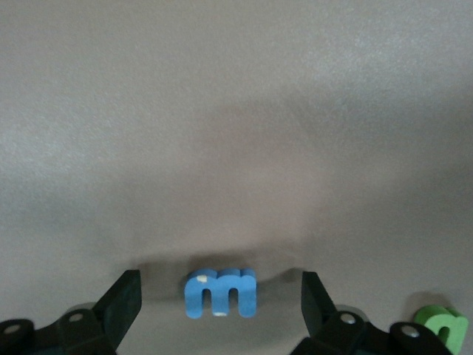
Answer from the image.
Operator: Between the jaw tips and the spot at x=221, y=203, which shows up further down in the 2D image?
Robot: the jaw tips
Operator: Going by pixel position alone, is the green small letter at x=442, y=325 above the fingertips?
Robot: no
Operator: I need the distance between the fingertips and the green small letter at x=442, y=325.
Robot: 12.0 centimeters
